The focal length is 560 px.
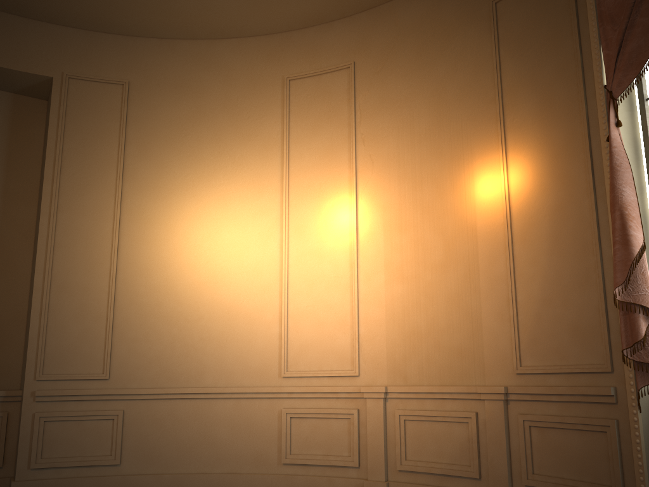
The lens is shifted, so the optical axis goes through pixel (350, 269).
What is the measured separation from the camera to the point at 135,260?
511 cm

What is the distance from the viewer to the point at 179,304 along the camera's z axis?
5.07 meters

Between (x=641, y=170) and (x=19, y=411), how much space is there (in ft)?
17.0

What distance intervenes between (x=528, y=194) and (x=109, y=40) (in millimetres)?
4244

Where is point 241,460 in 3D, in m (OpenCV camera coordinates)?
(-0.93, 1.62, 4.78)

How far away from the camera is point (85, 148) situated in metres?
5.19

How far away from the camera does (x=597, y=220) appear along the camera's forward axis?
11.1 feet

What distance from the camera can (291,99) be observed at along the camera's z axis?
17.4 feet

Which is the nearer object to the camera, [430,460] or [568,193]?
[568,193]

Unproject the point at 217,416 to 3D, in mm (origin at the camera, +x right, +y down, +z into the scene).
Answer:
(-1151, 1278, 4873)

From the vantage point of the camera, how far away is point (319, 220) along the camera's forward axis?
500cm

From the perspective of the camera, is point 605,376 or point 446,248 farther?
point 446,248

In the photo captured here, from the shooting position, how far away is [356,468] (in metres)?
4.48

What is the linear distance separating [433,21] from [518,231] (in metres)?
2.04

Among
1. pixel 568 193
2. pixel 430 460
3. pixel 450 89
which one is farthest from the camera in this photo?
pixel 450 89

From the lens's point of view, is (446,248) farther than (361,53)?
No

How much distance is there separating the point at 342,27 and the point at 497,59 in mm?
1721

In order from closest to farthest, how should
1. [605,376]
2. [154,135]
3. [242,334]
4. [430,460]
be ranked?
[605,376]
[430,460]
[242,334]
[154,135]

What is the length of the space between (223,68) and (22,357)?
10.9ft

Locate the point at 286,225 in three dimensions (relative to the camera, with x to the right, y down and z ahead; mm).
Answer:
(-574, -397, 5069)

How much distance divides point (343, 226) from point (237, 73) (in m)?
1.94

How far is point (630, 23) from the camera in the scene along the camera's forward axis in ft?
10.6

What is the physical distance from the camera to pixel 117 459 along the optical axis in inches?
187
